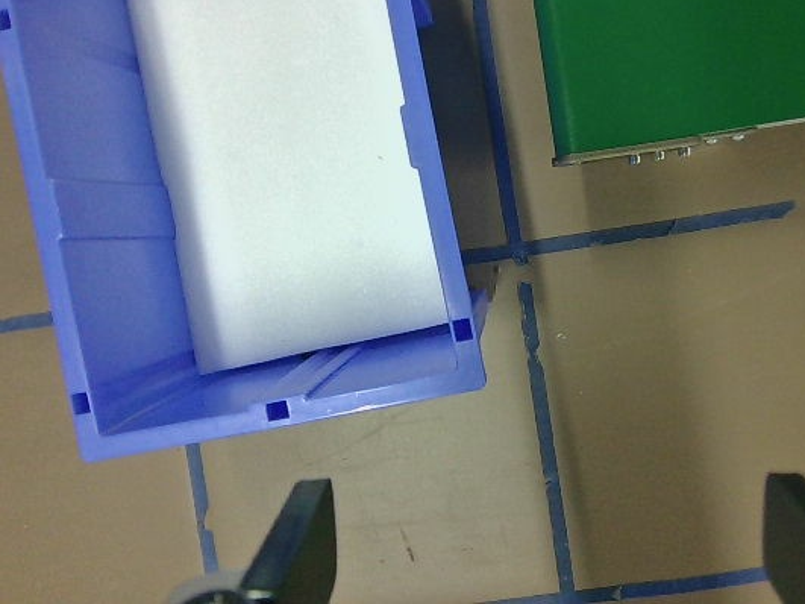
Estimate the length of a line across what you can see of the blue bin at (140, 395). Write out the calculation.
Actual size ≈ 20.1 cm
Opposite edges: (27, 187), (429, 111)
Size in pixels = sqrt((429 - 27)^2 + (187 - 111)^2) = 409 px
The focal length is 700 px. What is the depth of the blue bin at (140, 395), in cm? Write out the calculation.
Distance = focal length * actual size / size in pixels = 700 * 20.1 / 409 = 34.4 cm
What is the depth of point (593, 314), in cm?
46.7
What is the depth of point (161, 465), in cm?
48.5
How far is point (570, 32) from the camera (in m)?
0.40
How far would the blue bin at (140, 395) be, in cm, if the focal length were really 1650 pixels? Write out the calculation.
Distance = focal length * actual size / size in pixels = 1650 * 20.1 / 409 = 81.1 cm
